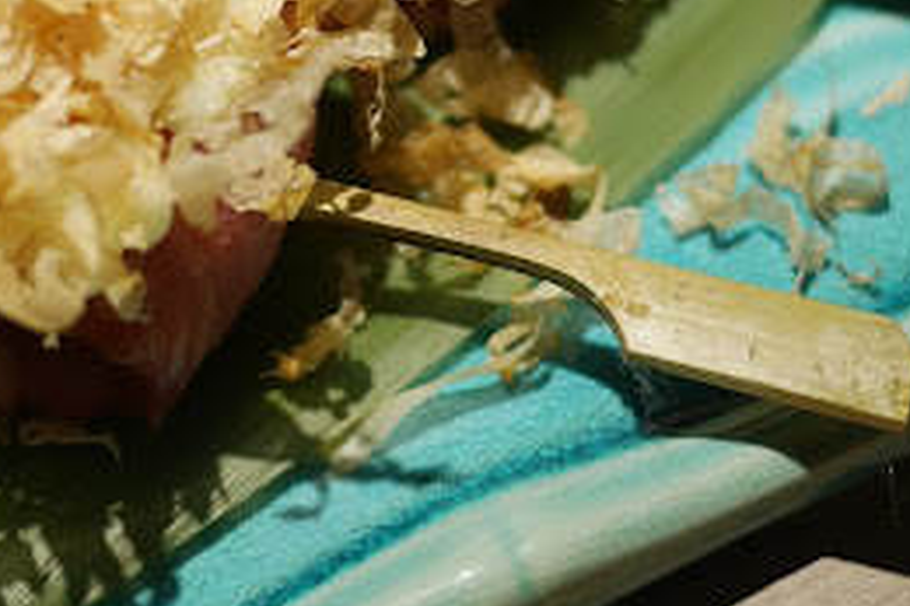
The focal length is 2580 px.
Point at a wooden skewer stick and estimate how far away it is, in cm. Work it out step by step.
Location: (677, 313)
Edges: (313, 194), (908, 390)
Apparent size = sqrt((908 - 313)**2 + (390 - 194)**2) = 626 px
True size ~ 5.0 cm
Depth = focal length * true size / apparent size = 2580 * 5.0 / 626 = 20.6 cm
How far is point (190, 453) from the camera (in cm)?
21.3
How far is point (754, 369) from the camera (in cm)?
20.4
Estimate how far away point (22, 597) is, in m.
0.205
